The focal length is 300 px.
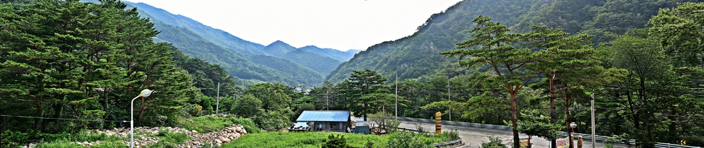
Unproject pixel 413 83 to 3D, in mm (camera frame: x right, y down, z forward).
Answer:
(9884, 1596, 48156)

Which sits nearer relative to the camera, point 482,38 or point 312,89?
point 482,38

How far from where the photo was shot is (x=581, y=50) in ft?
47.0

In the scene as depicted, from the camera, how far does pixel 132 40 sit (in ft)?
70.3

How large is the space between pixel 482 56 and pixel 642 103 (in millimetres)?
10457

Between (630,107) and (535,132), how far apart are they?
913 centimetres

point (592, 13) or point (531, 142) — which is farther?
point (592, 13)

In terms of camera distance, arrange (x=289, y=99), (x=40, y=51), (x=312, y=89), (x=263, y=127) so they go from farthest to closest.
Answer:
(x=312, y=89) > (x=289, y=99) > (x=263, y=127) > (x=40, y=51)

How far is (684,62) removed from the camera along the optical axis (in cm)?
1319

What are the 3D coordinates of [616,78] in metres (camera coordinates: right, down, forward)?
(13.63, 0.23, 15.41)

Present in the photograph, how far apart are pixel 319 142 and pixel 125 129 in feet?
40.5

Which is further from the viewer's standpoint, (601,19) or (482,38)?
(601,19)

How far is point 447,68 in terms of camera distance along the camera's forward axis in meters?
76.8

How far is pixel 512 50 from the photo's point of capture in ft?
51.3

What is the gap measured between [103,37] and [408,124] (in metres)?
34.0

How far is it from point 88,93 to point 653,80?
34.8 metres

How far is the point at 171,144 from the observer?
16.8 meters

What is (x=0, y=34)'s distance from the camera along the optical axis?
45.8 ft

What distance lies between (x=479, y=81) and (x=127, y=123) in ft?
75.3

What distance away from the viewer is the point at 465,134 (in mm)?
29734

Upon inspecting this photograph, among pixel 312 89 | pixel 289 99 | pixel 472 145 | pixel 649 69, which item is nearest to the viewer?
pixel 649 69

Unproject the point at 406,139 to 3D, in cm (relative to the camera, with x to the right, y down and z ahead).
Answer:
(241, 292, 1331)

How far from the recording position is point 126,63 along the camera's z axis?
2130cm
